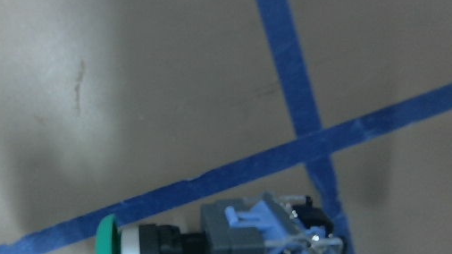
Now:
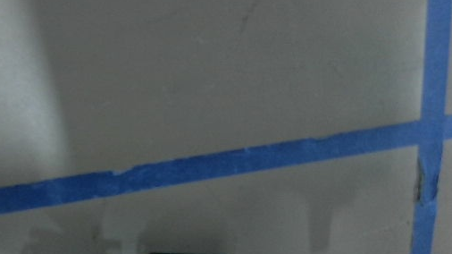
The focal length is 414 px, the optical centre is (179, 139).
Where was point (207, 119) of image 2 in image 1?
[79, 183]
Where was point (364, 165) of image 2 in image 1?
[249, 193]
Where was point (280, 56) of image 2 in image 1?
[129, 114]
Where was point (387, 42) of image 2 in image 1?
[233, 76]
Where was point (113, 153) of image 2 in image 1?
[5, 228]
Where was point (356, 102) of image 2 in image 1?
[221, 138]
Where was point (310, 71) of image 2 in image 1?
[163, 121]
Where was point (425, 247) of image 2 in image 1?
out of view
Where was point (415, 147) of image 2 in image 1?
[300, 166]
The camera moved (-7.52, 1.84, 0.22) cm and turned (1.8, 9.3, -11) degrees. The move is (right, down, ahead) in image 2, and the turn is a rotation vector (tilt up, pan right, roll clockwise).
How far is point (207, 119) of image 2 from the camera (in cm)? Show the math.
In image 1: (79, 183)
Lens distortion: small
With the camera's turn undone = (79, 183) rotated by (-1.8, -9.3, 11) degrees = (-4, 171)
Parallax in x = -4 - 207 = -211 px
Pixels from centre = -4 - 179 = -183 px
Depth = (focal length * move right - pixels from centre * move ahead) / parallax = (414 * (-7.52) - (-183) * 0.22) / (-211) = (-3113.28 - (-40.26)) / (-211) = -3073.02 / (-211) = 14.6 cm
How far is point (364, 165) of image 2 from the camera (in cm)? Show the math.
In image 1: (249, 193)
Lens distortion: small
With the camera's turn undone = (249, 193) rotated by (-1.8, -9.3, 11) degrees = (169, 211)
Parallax in x = 169 - 364 = -195 px
Pixels from centre = 169 - 179 = -10 px
Depth = (focal length * move right - pixels from centre * move ahead) / parallax = (414 * (-7.52) - (-10) * 0.22) / (-195) = (-3113.28 - (-2.2)) / (-195) = -3111.08 / (-195) = 16.0 cm
